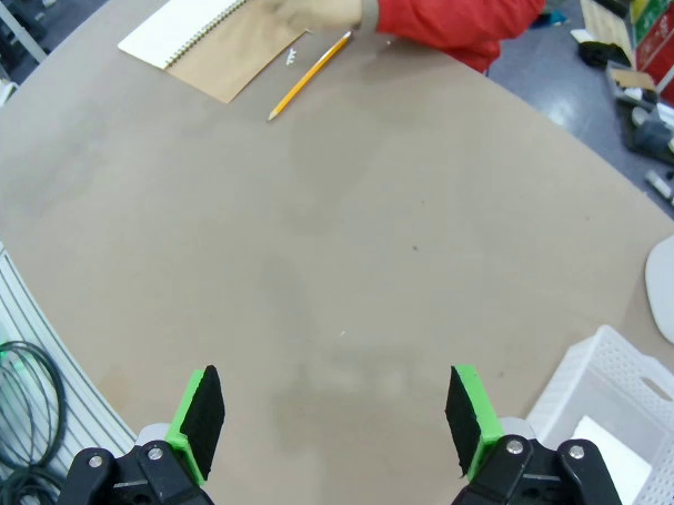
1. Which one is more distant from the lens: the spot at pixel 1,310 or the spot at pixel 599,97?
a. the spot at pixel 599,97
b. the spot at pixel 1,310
a
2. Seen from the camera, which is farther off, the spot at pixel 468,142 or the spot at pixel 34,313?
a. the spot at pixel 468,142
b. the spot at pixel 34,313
b
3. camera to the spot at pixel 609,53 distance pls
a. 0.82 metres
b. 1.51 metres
b
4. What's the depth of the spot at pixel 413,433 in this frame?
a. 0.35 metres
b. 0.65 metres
a
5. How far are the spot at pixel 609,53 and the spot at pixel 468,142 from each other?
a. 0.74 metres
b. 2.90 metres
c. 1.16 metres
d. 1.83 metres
d
